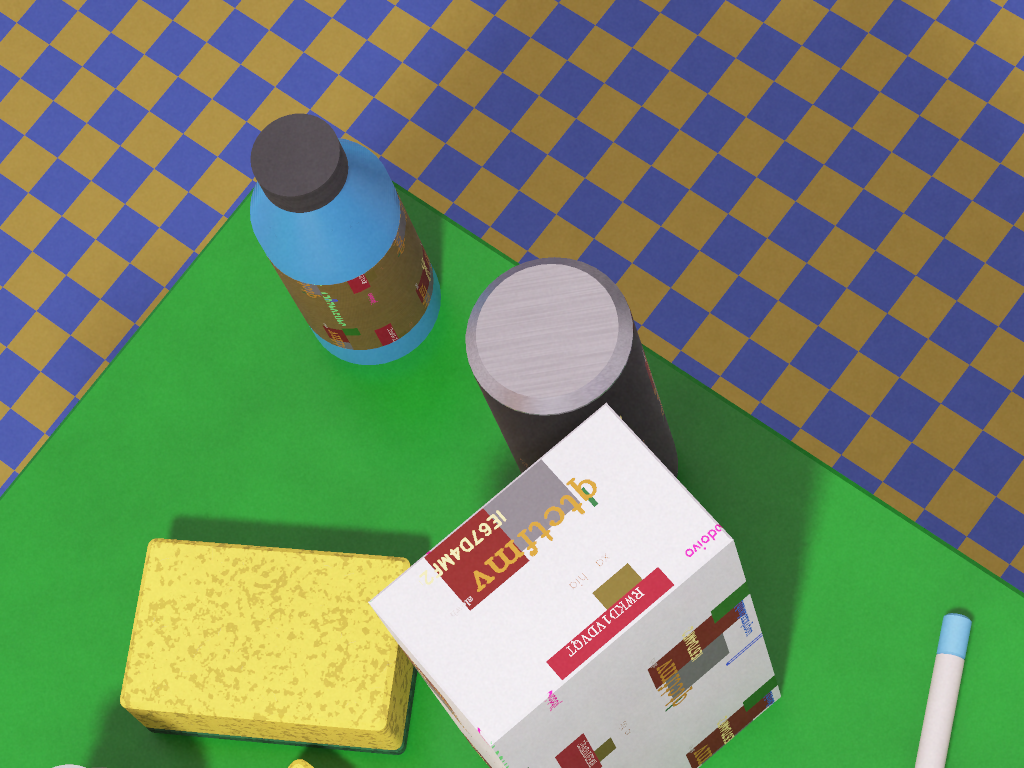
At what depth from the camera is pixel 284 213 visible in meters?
0.969

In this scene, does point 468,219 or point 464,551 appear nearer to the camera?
point 464,551

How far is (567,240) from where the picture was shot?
208.2 centimetres

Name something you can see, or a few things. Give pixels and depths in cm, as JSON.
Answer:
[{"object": "box", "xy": [587, 616], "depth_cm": 83.2}, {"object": "sponge", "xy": [268, 648], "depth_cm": 99.1}]

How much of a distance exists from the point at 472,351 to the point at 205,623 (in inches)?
6.11

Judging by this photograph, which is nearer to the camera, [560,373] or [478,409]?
[560,373]

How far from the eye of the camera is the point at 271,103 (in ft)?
7.094

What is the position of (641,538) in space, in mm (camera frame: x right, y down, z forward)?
(37, 44, 838)

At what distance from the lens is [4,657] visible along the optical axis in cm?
104.5

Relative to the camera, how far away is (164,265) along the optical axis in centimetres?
212.8

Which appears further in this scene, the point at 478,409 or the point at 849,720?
the point at 478,409

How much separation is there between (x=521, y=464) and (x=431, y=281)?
106mm

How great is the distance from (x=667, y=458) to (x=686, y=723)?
0.102 m

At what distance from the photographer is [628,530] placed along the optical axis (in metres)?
0.840

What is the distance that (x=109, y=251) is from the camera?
2.140 metres

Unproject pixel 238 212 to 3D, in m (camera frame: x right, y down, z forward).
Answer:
(-0.102, -0.064, 1.094)

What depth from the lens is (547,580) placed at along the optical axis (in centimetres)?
83.8

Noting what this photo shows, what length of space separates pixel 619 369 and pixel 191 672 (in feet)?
0.642
